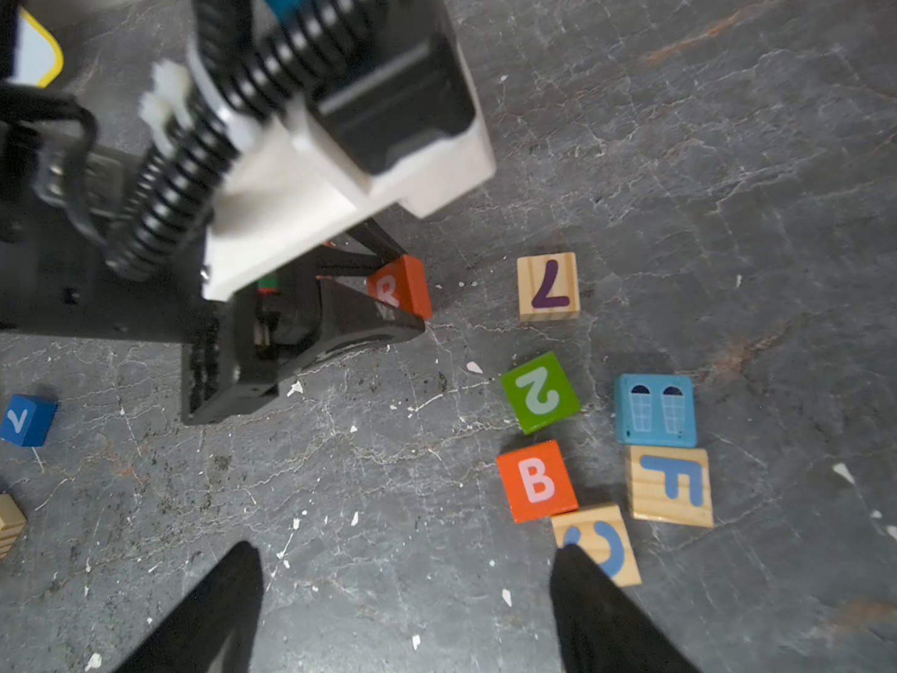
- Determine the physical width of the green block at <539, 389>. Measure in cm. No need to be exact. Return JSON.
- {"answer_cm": 3}
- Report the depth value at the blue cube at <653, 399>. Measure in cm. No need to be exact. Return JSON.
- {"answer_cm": 19}
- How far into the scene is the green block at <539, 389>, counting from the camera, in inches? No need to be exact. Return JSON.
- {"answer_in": 8}
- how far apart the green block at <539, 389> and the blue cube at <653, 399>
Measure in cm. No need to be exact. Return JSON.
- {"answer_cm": 5}
